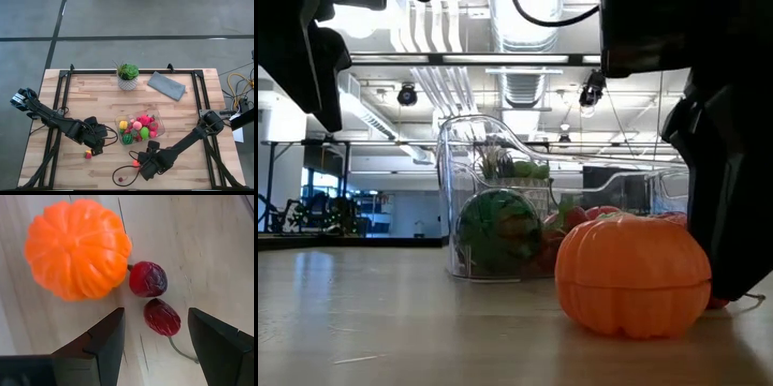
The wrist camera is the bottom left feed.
In reality, the orange pumpkin located at (78, 248) is 0.050 meters wide.
The camera is separated from the orange pumpkin located at (78, 248) by 0.081 meters.
